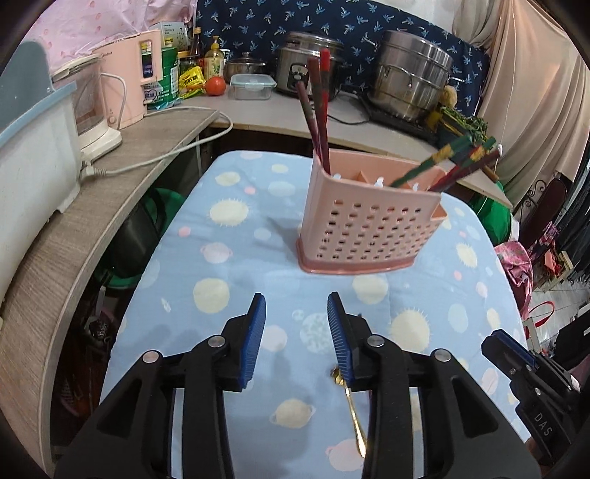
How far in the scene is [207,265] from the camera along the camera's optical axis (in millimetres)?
279

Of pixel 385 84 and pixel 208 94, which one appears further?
pixel 208 94

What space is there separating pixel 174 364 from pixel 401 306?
285mm

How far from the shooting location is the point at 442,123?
60.6 centimetres

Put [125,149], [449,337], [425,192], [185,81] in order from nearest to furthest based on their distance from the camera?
[425,192] → [449,337] → [125,149] → [185,81]

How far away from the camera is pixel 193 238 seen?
0.304 m

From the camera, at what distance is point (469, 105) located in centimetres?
70.5

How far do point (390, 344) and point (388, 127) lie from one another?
798mm

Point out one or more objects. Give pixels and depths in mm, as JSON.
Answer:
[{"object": "utensil holder", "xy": [363, 228], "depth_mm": 240}, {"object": "tablecloth", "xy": [221, 279], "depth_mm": 269}]

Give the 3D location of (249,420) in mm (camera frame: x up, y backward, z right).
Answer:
(-180, -168, -46)

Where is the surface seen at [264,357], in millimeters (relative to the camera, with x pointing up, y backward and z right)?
(-126, -217, -34)

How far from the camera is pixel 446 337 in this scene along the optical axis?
0.808 ft

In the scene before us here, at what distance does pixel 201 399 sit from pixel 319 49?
87.0 cm

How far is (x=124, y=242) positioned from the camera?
0.401 metres

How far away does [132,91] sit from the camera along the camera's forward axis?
0.353m

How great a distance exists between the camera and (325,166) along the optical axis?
0.198 m

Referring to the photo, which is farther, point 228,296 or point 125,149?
point 125,149

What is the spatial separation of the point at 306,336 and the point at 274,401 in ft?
0.270
